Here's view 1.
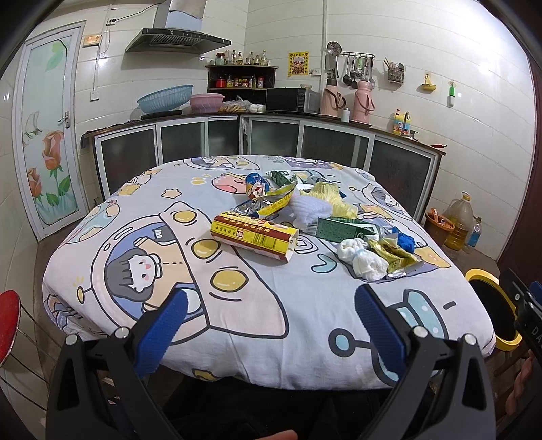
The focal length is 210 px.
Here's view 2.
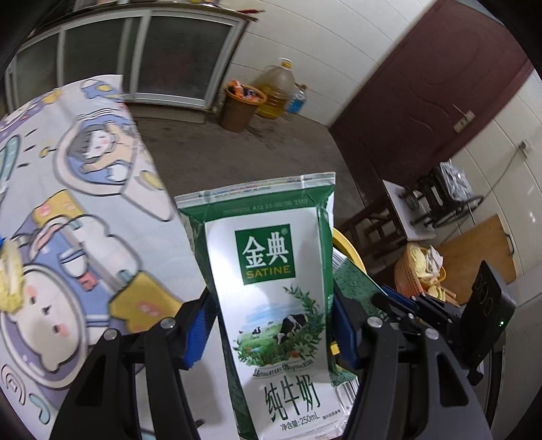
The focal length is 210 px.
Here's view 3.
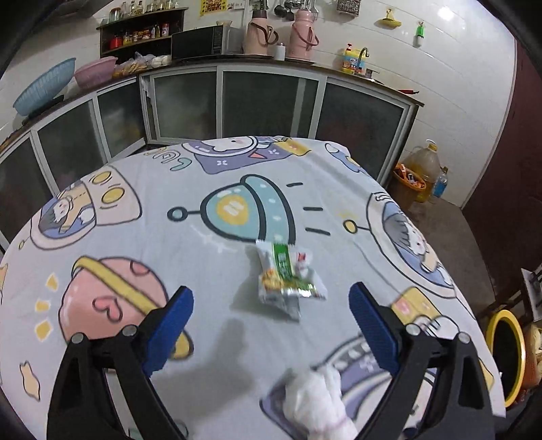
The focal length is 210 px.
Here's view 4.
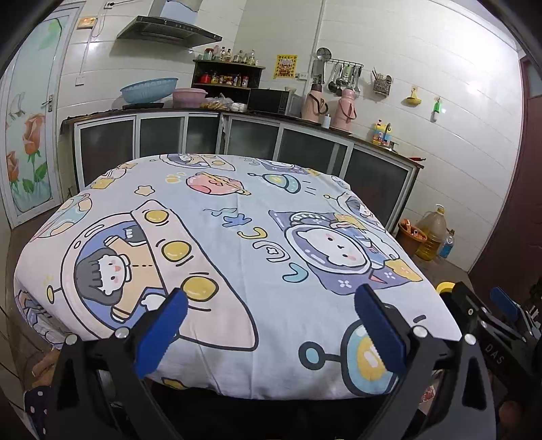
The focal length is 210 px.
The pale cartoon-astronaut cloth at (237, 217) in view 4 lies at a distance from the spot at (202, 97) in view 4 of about 1846 millimeters.
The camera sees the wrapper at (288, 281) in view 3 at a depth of 184 millimeters.
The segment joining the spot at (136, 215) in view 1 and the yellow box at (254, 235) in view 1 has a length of 268 millimeters.
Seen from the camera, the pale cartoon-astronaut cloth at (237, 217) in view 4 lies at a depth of 407 millimeters.
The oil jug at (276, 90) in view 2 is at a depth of 1303 millimeters.
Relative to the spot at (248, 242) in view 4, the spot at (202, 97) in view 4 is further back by 1286 millimeters.
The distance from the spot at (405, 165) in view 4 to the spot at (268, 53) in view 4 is 1980 millimeters.
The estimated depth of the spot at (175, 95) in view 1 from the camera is 1309 millimeters.
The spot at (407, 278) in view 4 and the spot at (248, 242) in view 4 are 308 millimeters apart.
